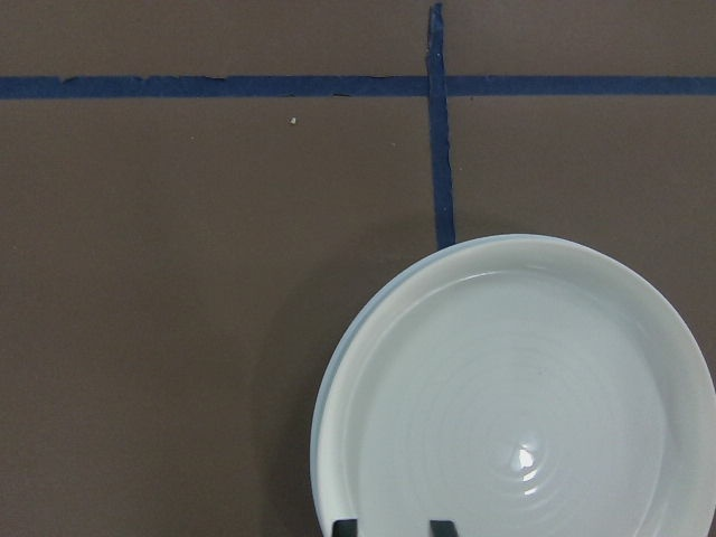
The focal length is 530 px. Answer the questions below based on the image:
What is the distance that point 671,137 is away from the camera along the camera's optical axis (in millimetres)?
264

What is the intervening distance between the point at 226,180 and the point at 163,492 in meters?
0.138

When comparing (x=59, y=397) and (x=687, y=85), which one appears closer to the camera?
(x=59, y=397)

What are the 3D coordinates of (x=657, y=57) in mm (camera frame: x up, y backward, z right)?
(111, -264, 151)

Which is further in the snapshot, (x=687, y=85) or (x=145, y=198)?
(x=687, y=85)

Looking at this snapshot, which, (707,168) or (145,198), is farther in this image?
(707,168)

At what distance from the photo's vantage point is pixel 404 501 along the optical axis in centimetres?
22.7

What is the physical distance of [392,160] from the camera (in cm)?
24.4

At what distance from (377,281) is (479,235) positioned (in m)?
0.053

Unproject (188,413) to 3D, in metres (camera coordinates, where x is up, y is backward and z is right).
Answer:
(-0.059, -0.230, -0.073)

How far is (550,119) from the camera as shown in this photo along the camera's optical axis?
0.256m

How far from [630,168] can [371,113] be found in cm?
13.1

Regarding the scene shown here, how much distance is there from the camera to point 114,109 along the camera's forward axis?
0.227 m

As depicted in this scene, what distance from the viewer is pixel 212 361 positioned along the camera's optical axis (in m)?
0.231

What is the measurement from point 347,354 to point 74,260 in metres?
0.123

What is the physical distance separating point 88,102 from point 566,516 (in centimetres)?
27.8

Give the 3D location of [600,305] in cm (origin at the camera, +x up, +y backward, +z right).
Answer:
(-1.2, -23.7, 10.9)

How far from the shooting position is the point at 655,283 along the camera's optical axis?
26.1 centimetres

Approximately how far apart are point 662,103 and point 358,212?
16.5cm

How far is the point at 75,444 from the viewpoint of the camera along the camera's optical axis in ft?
0.731

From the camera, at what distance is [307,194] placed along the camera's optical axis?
0.238 m
